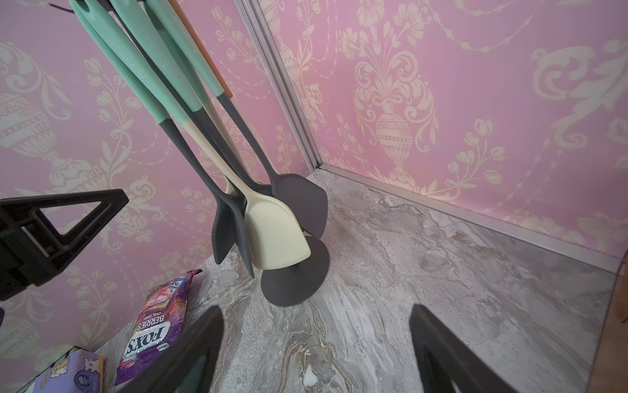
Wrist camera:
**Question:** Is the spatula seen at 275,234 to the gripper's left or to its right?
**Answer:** Left

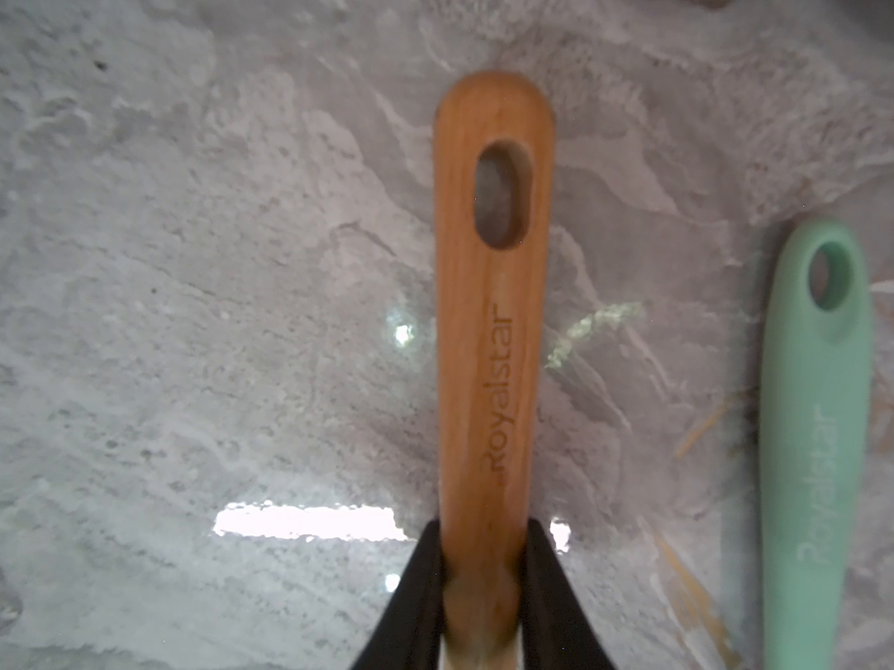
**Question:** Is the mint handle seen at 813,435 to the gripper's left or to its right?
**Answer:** Right

